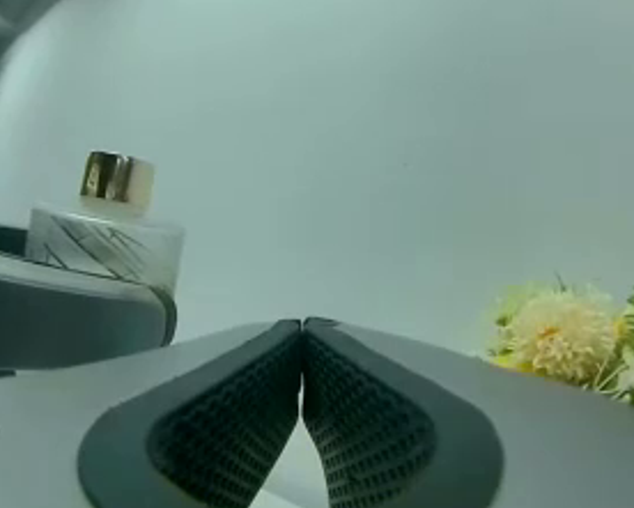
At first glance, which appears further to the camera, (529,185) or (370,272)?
(370,272)

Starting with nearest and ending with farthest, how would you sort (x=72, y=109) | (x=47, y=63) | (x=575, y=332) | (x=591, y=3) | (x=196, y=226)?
(x=575, y=332), (x=591, y=3), (x=196, y=226), (x=72, y=109), (x=47, y=63)

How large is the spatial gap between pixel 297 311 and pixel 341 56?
14.09 inches

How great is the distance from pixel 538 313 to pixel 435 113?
10.52 inches

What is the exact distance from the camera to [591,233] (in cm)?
29.8

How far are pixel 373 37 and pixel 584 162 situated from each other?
311mm

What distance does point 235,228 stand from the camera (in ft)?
1.712

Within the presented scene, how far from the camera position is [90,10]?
95.4 centimetres

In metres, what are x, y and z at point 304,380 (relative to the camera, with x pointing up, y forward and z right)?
(-0.042, 0.120, -0.004)

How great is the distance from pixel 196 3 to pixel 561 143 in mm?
766

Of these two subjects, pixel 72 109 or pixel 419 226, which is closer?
pixel 419 226

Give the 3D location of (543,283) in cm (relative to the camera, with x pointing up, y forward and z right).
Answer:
(-4.1, 32.3, 22.1)

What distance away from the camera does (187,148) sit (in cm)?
58.9

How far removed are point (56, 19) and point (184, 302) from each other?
1692 millimetres

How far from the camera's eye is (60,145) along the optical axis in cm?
89.5

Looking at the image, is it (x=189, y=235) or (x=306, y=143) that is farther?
(x=189, y=235)

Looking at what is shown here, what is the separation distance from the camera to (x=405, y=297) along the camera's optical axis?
39.5 cm

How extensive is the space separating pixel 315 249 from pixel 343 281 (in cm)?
5.5

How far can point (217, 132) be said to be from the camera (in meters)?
0.553

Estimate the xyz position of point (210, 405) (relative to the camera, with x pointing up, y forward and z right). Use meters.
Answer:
(-0.037, 0.083, -0.024)

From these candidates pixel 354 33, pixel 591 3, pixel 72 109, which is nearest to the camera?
pixel 591 3

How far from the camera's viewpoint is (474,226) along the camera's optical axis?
14.02 inches

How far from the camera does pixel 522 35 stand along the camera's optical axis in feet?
1.037
